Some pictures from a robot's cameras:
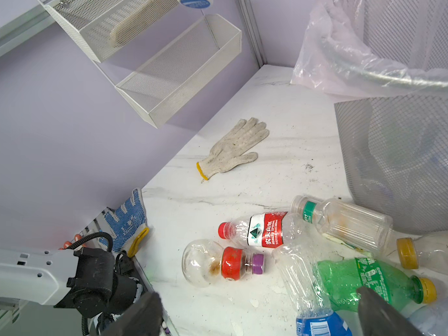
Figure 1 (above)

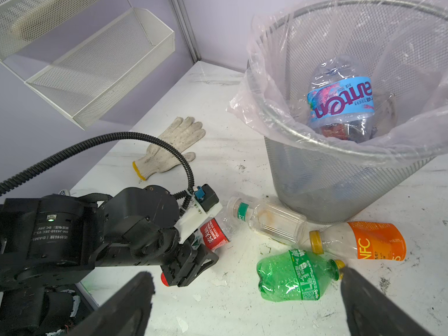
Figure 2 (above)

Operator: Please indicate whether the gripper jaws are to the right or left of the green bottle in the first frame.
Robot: left
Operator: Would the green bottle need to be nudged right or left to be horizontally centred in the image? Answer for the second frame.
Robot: left
